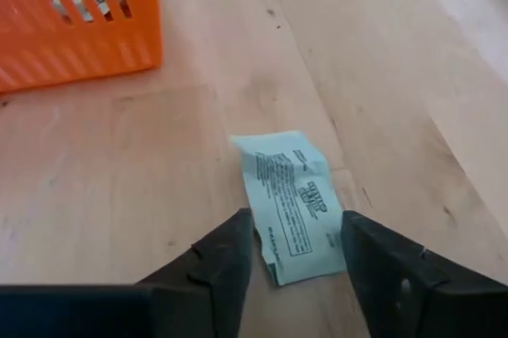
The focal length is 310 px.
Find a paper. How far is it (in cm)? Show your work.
Position in the image: (296, 209)
Edges: (276, 133), (313, 276)
Size in the image = √((313 − 276)² + (276 − 133)²) = 148 px
Physical size ≈ 6.2 cm
Distance from the camera = focal length × physical size / size in the image = 310 × 6.2 / 148 = 13.0 cm
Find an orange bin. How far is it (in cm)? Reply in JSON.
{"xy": [41, 42], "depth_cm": 13.4}
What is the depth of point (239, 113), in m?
0.15
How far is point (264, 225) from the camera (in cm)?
11.8
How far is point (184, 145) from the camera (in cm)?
13.8
